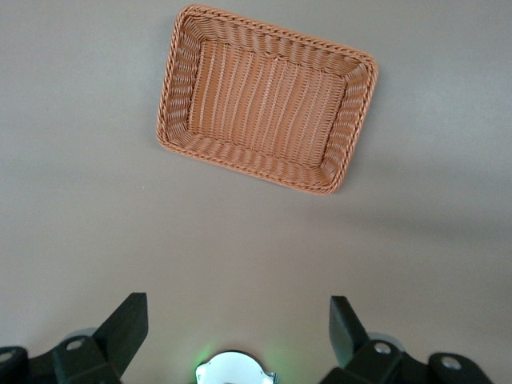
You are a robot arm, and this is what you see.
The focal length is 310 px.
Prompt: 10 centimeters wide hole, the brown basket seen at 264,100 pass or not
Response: no

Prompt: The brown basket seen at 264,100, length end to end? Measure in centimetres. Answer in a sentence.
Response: The overall length of the brown basket seen at 264,100 works out to 34.3 centimeters.

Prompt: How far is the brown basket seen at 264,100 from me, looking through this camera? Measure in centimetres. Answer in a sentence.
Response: The estimated depth of the brown basket seen at 264,100 from the camera is 57.9 centimeters.

